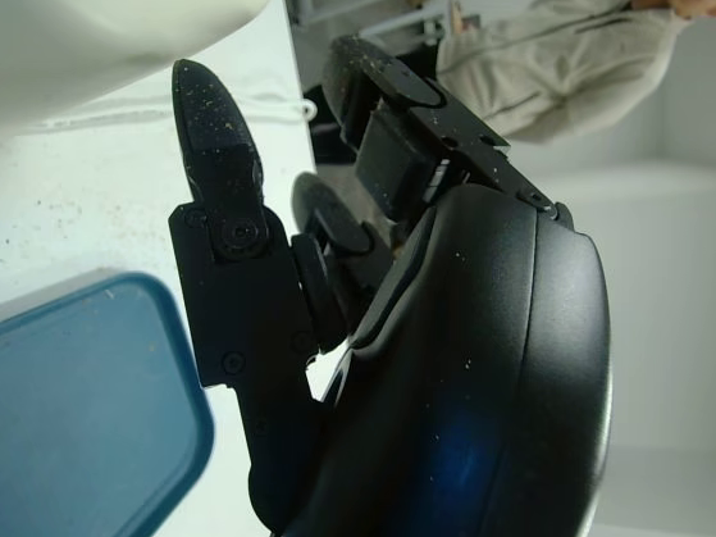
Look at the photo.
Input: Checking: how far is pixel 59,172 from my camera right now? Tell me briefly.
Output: I'd estimate 20.8 centimetres.
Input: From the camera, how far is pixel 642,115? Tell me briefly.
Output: It's about 324.1 centimetres away.
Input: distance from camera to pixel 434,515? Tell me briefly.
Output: Close to 5.5 centimetres.
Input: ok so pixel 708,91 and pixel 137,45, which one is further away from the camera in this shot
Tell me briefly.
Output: Pixel 708,91, it's more distant.
